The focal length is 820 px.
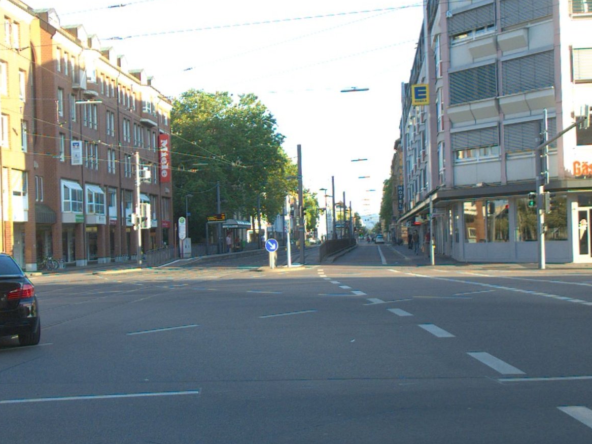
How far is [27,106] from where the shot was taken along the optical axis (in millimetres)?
54876

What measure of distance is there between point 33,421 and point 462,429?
3.77 meters

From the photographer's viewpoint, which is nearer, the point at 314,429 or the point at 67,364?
the point at 314,429

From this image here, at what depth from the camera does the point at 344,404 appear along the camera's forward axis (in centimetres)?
770

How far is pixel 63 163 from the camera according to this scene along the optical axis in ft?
202

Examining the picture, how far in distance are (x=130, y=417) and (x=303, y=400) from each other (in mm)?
1698

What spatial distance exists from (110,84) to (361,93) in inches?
1271

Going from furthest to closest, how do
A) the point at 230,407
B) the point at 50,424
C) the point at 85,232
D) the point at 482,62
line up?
the point at 85,232
the point at 482,62
the point at 230,407
the point at 50,424

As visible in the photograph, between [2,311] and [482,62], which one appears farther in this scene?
[482,62]

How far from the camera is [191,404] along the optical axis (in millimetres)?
7832

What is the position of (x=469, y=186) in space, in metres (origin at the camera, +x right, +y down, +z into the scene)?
(9.09, -1.75, 43.90)

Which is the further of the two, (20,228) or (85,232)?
(85,232)

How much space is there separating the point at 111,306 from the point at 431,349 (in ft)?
39.2

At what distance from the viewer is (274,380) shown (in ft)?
29.6

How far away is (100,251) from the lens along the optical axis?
228 feet

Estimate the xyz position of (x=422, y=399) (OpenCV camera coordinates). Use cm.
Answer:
(119, 160, 783)

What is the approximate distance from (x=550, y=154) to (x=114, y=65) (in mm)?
48912

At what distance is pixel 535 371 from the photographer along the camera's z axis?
30.0 ft

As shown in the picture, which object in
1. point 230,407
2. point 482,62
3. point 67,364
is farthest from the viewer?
point 482,62

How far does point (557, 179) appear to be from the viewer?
40037 mm

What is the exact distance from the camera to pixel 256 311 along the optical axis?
1728 centimetres

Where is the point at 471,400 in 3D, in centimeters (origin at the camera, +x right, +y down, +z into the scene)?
(164, 159, 780)

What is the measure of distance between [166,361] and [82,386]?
6.06 ft
